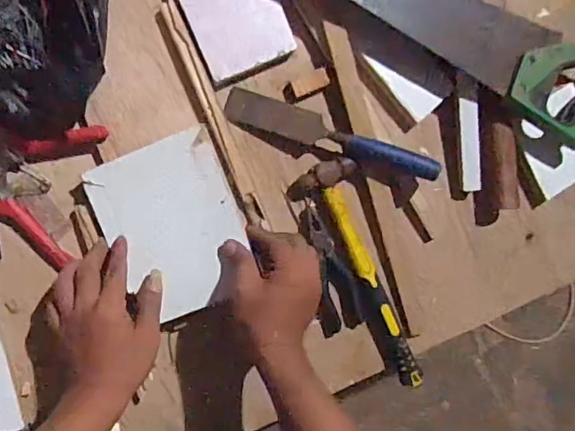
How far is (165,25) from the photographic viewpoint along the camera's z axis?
0.545 metres

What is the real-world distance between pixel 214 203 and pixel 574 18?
0.505 m

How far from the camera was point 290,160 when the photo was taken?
0.587 meters

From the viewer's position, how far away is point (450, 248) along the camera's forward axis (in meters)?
0.633

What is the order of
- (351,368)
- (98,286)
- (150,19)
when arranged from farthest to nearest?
(351,368)
(150,19)
(98,286)

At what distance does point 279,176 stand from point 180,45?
0.179 m

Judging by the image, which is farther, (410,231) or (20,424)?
(410,231)

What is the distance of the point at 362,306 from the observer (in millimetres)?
605

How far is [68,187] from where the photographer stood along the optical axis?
53.7cm

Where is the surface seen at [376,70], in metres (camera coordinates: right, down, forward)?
(0.100, -0.166, 0.600)

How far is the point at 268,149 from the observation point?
58.1 centimetres

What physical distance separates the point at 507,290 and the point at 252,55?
418 mm

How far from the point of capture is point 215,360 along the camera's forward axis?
0.582 metres

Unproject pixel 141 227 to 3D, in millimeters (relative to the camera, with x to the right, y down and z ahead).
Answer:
(-156, 13, 529)

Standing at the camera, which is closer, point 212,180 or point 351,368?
point 212,180

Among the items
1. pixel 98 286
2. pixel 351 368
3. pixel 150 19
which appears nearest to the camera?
pixel 98 286

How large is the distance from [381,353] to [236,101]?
13.44 inches

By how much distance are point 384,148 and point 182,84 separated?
23.5 cm

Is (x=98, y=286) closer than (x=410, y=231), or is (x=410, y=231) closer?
(x=98, y=286)

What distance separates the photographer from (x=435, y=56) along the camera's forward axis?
0.604 metres

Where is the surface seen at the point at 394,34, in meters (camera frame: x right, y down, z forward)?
(0.118, -0.203, 0.589)

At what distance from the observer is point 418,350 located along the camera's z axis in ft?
2.028

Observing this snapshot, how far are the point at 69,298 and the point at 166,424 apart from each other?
0.193m
